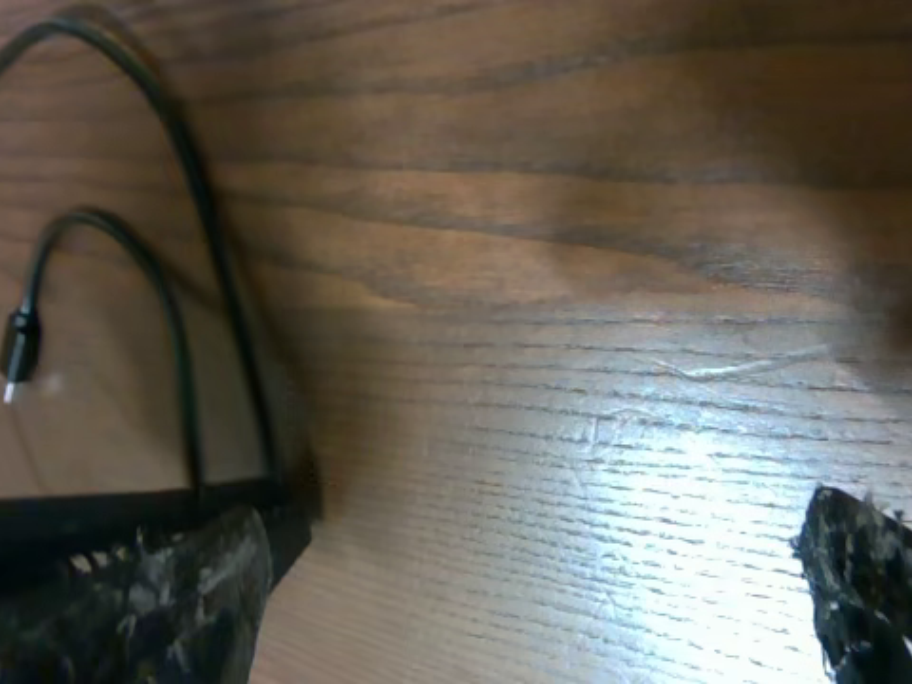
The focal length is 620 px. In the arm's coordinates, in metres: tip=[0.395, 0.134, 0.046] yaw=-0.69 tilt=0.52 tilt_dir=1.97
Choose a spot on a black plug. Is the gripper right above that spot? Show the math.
Black plug: at (19, 344)
Going straight down, the gripper lands at: (630, 444)
Gap right in the picture ≈ -0.264 m
Gap up in the picture ≈ -0.002 m
Picture right, in the arm's axes = (cos(yaw), sin(yaw)) = (cos(-0.69), sin(-0.69)) = (0.771, -0.637)
Picture up, in the arm's axes = (-sin(yaw), cos(yaw)) = (0.637, 0.771)
Move = gap right × picture right + gap up × picture up = -0.264 × (0.771, -0.637) + (-0.002) × (0.637, 0.771) = (-0.205, 0.167) m
Goal = tip + move = (0.395, 0.134) + (-0.205, 0.167) = (0.190, 0.301) m
Length of the move = √((-0.205)² + 0.167²) = 0.264 m
Lined up (within 0.02 m)? 0.264 ≥ 0.02, so no
